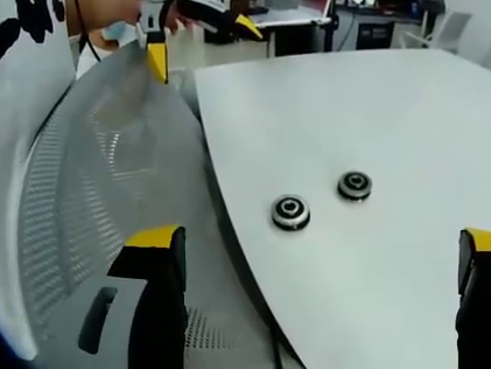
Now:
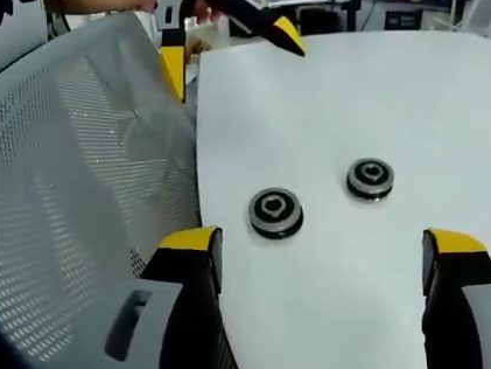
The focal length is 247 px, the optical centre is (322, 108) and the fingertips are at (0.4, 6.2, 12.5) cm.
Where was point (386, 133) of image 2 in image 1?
[365, 149]
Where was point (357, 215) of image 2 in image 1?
[349, 214]
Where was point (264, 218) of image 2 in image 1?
[283, 215]
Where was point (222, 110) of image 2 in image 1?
[222, 124]
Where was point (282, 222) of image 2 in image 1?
[296, 218]
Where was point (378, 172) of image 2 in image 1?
[361, 181]
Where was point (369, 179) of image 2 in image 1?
[354, 186]
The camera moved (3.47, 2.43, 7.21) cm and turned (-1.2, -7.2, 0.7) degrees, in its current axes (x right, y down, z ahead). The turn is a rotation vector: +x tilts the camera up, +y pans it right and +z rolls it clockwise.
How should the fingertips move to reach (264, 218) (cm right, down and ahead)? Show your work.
Same point in image 1: (283, 215)
Lens distortion: large, but it has little effect on this depth
Corrected for the turn = (283, 215) rotated by (1.2, 7.2, -0.7) degrees = (316, 208)
Disparity in x = 316 - 264 = 52 px
Pixels from centre = 316 - 322 = -6 px
Depth = (focal length * move right - pixels from centre * move ahead) / disparity = (247 * 3.47 - (-6) * 7.21) / 52 = (857.09 - (-43.26)) / 52 = 900.35 / 52 = 17.3 cm
Right of the camera: about -4.5 cm
Down from the camera: about 8.5 cm
Offset = (right, down, depth) - fingertips = (-4.5, 8.5, 17.3) - (0.4, 6.2, 12.5) = (-4.9, 2.3, 4.8) cm
Between the fingers? no
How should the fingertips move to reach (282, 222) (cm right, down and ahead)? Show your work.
Same point in image 1: (296, 218)
Lens distortion: large, but it has little effect on this depth
Corrected for the turn = (296, 218) rotated by (1.2, 7.2, -0.7) degrees = (329, 211)
Disparity in x = 329 - 282 = 47 px
Pixels from centre = 329 - 322 = 7 px
Depth = (focal length * move right - pixels from centre * move ahead) / disparity = (247 * 3.47 - 7 * 7.21) / 47 = (857.09 - 50.47) / 47 = 806.62 / 47 = 17.2 cm
Right of the camera: about -3.0 cm
Down from the camera: about 8.5 cm
Offset = (right, down, depth) - fingertips = (-3.0, 8.5, 17.2) - (0.4, 6.2, 12.5) = (-3.4, 2.3, 4.7) cm
Between the fingers? no
